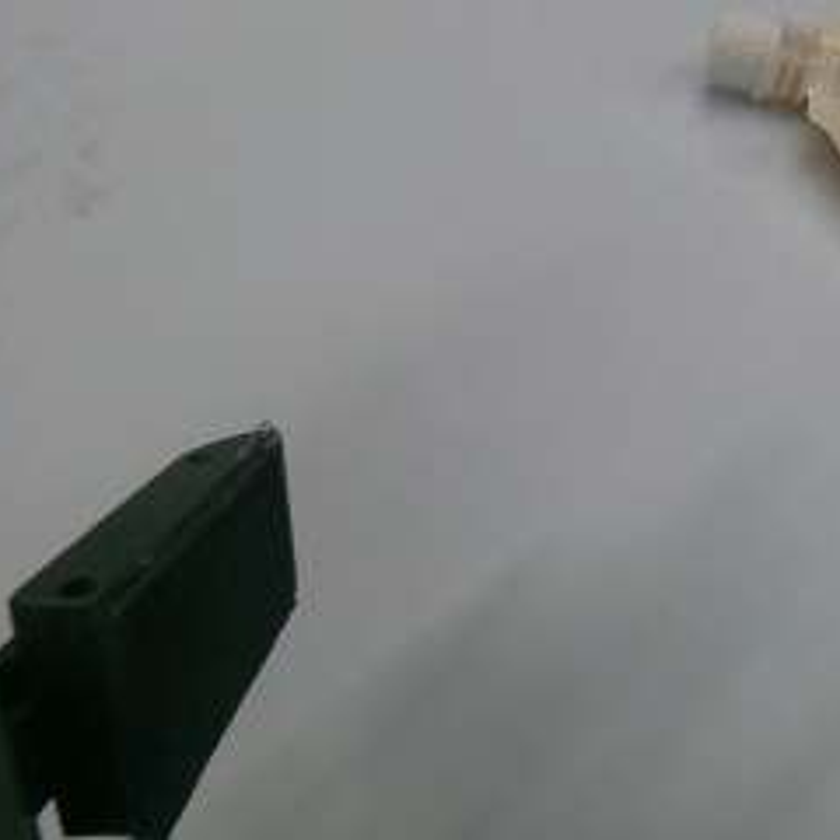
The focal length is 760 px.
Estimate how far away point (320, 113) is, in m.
0.221
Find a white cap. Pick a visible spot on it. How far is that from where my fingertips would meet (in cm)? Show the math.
Where the fingertips would meet: at (597, 470), depth ~ 11.4 cm
White cap: at (761, 50), depth ~ 19.5 cm
Forward = object depth - fingertip depth = 19.5 - 11.4 = 8.1 cm
Right of the fingertips ~ 4.9 cm
Down from the fingertips ~ -10.3 cm
Distance = sqrt(forward**2 + right**2 + down**2) = sqrt(8.1**2 + 4.9**2 + (-10.3)**2) = 14.0 cm
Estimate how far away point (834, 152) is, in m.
0.194
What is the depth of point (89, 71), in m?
0.244
